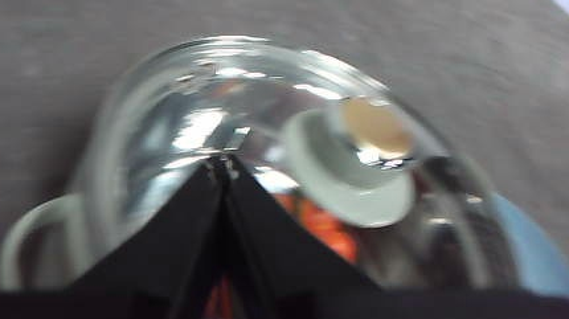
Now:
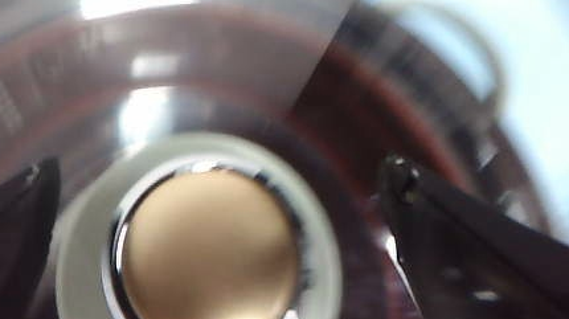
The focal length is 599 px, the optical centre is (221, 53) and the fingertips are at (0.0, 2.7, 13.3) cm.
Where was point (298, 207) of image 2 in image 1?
[413, 133]
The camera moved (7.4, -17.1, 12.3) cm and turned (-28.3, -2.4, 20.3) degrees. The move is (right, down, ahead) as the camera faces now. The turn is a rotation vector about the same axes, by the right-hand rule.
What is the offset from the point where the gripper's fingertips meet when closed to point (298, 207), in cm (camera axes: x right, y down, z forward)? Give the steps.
Same point in image 1: (413, 133)
Lens distortion: small
Without the rotation = (413, 133) rotated by (28.3, 2.4, -20.3) degrees = (421, -256)
Disparity in y = -256 - 207 = -463 px
Pixels from centre = -256 - 53 = -309 px
Depth = (focal length * move down - pixels from centre * move ahead) / disparity = (599 * (-17.1) - (-309) * 12.3) / (-463) = (-10242.9 - (-3800.7)) / (-463) = -6442.2 / (-463) = 13.9 cm
Right of the camera = (x - centre x) * depth / focal length = (298 - 221) * 13.9 / 599 = 1.8 cm
Down from the camera = (y - centre y) * depth / focal length = (207 - 53) * 13.9 / 599 = 3.6 cm
From the fingertips = (right, down, depth) - fingertips = (1.8, 3.6, 13.9) - (0.0, 2.7, 13.3) = (1.8, 0.9, 0.6) cm
Is that point where the fingertips would close? yes
